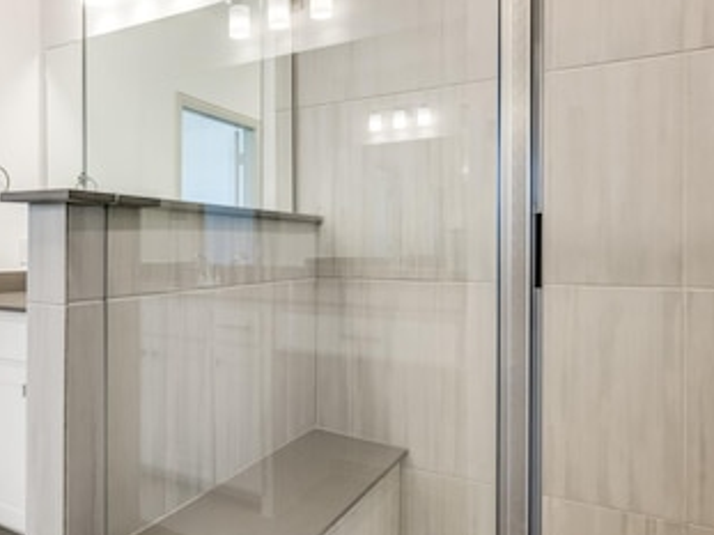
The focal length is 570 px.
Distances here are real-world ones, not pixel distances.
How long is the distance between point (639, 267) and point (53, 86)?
250 cm

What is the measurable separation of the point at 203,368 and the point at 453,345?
1.86 feet

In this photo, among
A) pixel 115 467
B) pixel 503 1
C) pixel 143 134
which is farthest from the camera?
pixel 143 134

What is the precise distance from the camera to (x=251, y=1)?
5.21ft

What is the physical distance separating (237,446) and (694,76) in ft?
4.47

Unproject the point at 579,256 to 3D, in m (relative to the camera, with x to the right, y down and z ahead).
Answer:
(0.54, -0.03, 1.58)

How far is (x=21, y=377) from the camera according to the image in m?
1.82

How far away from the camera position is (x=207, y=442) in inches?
51.3

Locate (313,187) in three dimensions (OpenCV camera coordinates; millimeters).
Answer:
(-120, -199, 1402)

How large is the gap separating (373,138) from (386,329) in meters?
0.43

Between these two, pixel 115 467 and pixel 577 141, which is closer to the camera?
pixel 115 467

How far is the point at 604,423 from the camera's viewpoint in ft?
5.15

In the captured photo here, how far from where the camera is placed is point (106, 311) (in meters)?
1.11

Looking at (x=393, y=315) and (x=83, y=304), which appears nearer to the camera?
(x=83, y=304)

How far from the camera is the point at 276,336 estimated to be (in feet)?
4.60

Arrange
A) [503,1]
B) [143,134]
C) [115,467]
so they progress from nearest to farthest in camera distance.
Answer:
[503,1] < [115,467] < [143,134]

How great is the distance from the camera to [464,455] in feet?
3.75

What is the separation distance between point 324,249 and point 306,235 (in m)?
0.06

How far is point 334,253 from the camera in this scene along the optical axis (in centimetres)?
137

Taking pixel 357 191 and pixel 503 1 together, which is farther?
pixel 357 191

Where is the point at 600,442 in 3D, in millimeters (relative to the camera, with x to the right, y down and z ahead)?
(580, 433, 1575)

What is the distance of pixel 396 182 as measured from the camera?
127 centimetres

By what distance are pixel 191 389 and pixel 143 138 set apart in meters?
0.66
